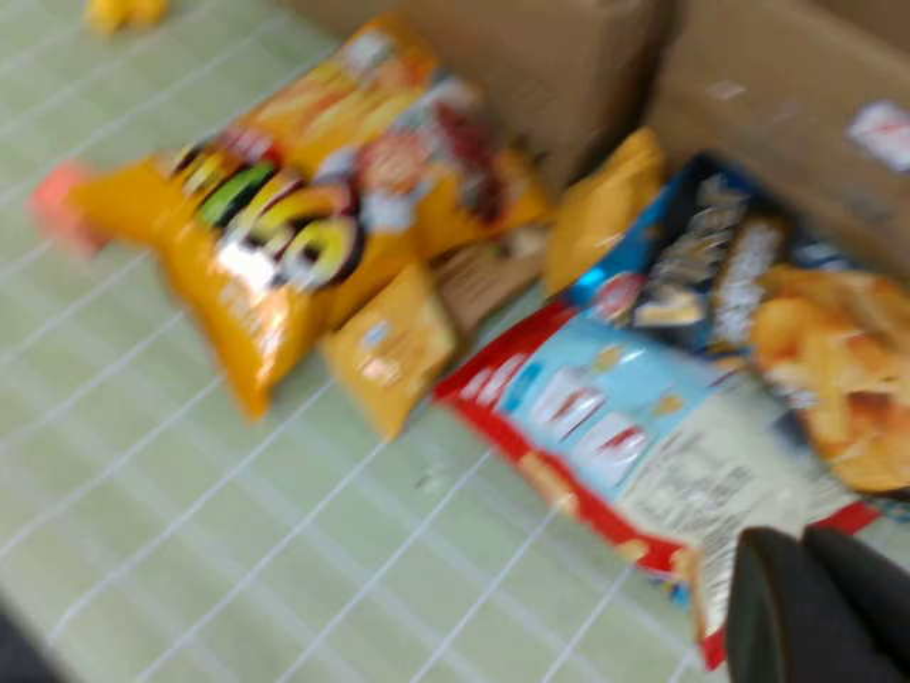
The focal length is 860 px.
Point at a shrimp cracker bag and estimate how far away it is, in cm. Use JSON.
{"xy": [371, 170], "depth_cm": 48.8}
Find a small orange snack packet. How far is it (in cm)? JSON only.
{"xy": [395, 345], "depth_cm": 48.3}
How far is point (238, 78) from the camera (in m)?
0.589
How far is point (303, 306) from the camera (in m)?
0.460
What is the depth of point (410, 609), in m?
0.443
